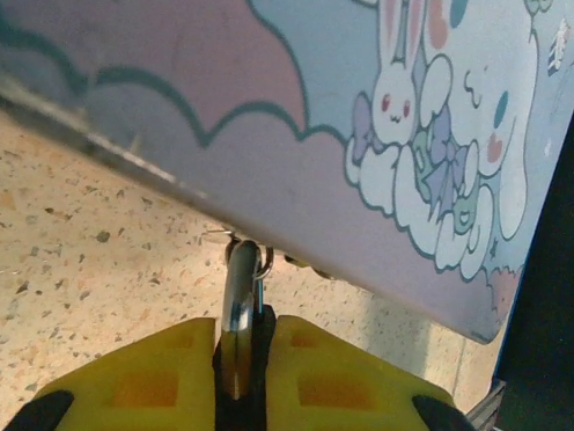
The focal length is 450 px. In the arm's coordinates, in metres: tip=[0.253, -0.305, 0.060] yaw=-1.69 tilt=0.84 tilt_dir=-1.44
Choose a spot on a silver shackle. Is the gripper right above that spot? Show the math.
Silver shackle: at (236, 297)
Spot straight below the gripper: (115, 269)
Error right in the image: about -0.007 m (as if seen from straight overhead; perspective puts the point's pixel right of the landing spot)
Error up in the image: about 0.017 m (as if seen from straight overhead; perspective puts the point's pixel below the landing spot)
Image right, in the arm's axes = (cos(yaw), sin(yaw)) = (cos(-1.69), sin(-1.69)) = (-0.119, -0.993)
Image up, in the arm's axes = (-sin(yaw), cos(yaw)) = (0.993, -0.119)
Move = error right * image right + error up * image up = -0.007 * (-0.119, -0.993) + 0.017 * (0.993, -0.119) = (0.018, 0.005) m
New position = tip + move = (0.253, -0.305) + (0.018, 0.005) = (0.271, -0.300) m
Length of the move = sqrt(0.018^2 + 0.005^2) = 0.019 m
Lined up (within 0.02 m)? 0.019 < 0.02, so yes
